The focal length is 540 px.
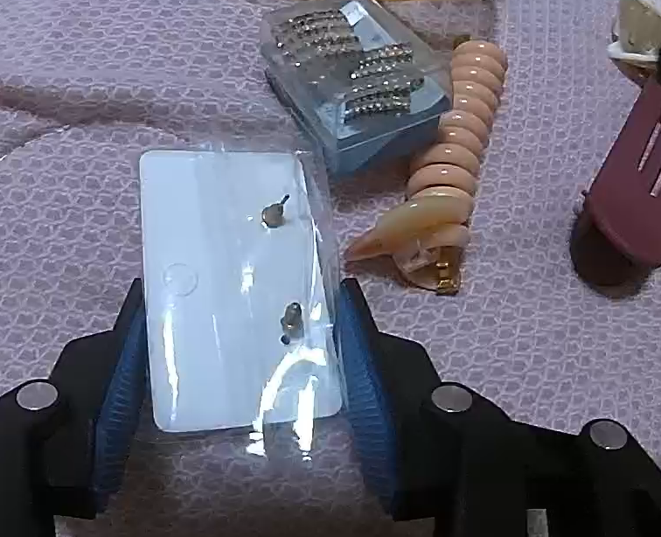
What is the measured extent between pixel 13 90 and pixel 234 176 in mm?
68

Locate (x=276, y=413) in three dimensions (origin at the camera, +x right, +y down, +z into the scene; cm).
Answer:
(-1.0, 3.0, 11.0)

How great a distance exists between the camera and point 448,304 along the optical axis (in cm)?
13.0

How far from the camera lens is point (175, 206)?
0.11 meters

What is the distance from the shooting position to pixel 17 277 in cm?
11.0

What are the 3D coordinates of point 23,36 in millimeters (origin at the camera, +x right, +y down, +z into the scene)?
(-89, -66, 128)

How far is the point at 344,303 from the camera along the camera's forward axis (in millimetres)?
113

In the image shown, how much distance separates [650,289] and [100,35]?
179 mm

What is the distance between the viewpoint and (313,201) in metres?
0.12

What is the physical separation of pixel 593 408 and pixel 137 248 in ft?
0.40

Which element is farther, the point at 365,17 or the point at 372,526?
the point at 365,17

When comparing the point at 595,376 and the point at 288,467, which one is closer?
the point at 288,467

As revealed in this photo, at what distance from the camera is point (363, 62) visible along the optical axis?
0.411 ft

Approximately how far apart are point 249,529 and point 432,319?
0.06 meters

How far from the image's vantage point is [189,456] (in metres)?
0.11

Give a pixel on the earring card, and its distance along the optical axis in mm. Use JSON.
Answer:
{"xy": [233, 292], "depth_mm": 112}

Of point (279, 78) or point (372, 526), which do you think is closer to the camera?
point (372, 526)

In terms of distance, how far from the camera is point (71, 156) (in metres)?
0.12
